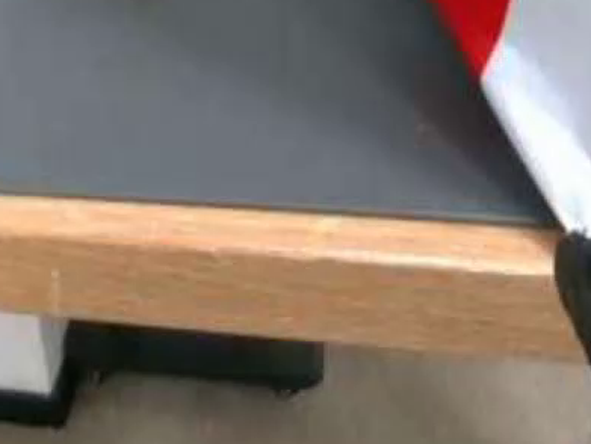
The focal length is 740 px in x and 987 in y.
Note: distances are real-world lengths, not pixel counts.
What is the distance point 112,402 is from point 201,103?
103.0 cm

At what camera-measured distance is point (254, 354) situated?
123.1cm

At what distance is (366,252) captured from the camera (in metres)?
0.210

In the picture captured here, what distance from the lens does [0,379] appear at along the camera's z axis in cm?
115.6

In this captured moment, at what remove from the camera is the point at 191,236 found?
210 millimetres

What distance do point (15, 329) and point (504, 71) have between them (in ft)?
3.439

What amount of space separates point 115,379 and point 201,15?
102.1 centimetres

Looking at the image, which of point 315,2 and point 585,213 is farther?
point 315,2

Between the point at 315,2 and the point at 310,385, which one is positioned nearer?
the point at 315,2

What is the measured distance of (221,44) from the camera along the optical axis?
28.6cm

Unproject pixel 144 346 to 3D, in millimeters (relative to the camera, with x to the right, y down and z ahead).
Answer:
(-263, 161, 1239)

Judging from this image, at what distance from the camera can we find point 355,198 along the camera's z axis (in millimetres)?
222

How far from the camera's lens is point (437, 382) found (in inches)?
50.38

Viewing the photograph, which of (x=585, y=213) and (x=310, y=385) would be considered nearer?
(x=585, y=213)

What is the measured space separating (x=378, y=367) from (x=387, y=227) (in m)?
1.101

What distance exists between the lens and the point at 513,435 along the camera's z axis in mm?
1207

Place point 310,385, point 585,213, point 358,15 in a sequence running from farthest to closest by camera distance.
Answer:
point 310,385, point 358,15, point 585,213

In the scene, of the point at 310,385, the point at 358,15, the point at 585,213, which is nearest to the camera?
the point at 585,213

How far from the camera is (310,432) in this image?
1.188 m

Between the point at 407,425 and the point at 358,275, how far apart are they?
3.402 ft

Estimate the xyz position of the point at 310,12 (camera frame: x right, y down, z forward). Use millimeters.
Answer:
(5, -65, 306)

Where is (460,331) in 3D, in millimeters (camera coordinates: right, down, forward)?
(47, 24, 218)

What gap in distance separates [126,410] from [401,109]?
40.76 inches
